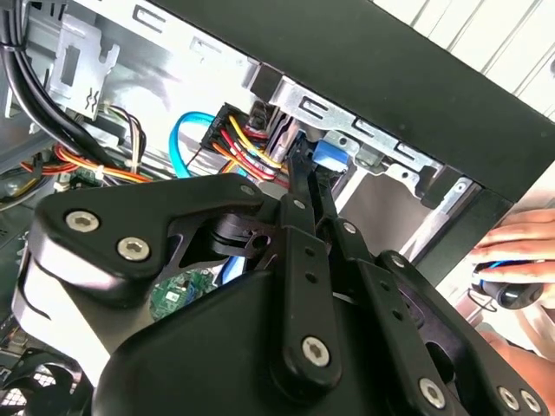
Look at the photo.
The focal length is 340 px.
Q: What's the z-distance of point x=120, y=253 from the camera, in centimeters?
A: 6.8 centimeters
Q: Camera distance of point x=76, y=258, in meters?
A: 0.064 meters
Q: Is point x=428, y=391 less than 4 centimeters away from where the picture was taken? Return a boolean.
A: False
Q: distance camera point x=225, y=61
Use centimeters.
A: 13.0 centimeters
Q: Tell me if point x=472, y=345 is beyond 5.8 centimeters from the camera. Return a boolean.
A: True
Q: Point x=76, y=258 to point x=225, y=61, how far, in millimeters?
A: 95 millimeters
